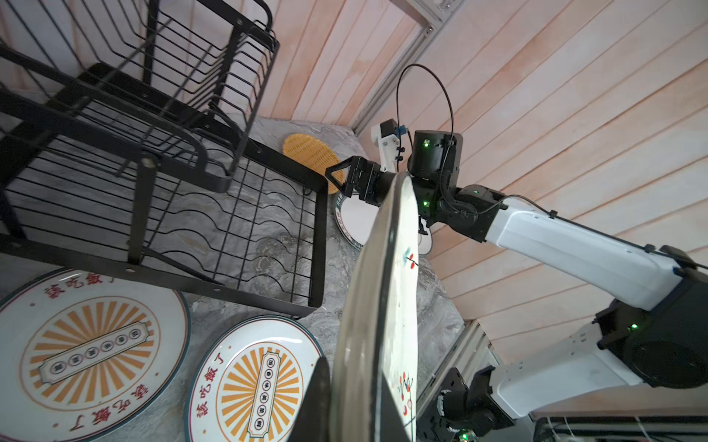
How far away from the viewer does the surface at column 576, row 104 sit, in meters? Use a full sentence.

Seen from the camera, the surface at column 576, row 104 lies at a depth of 0.555 m.

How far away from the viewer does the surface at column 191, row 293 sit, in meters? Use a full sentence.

Seen from the camera, the surface at column 191, row 293 lies at a depth of 0.344 m.

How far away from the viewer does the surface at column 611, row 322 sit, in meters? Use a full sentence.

Seen from the camera, the surface at column 611, row 322 lies at a depth of 0.327 m.

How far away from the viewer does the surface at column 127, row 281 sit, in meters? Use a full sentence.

Seen from the camera, the surface at column 127, row 281 lies at a depth of 0.326 m.

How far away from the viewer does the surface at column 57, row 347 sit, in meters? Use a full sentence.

Seen from the camera, the surface at column 57, row 347 lies at a depth of 0.268 m.

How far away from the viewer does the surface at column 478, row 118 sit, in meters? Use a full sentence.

Seen from the camera, the surface at column 478, row 118 lies at a depth of 0.681 m.

